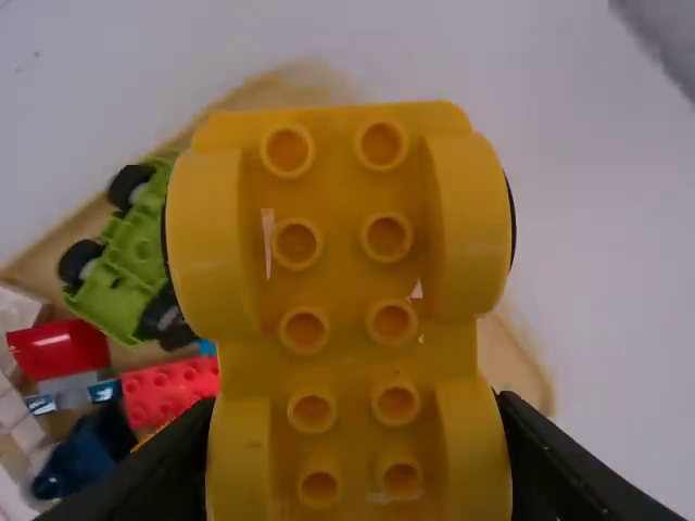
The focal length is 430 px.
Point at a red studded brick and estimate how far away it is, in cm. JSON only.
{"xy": [169, 391], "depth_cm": 23.3}
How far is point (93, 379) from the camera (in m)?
0.230
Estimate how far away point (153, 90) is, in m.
0.259
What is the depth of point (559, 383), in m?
0.253
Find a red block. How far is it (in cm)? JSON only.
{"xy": [61, 348], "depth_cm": 22.0}
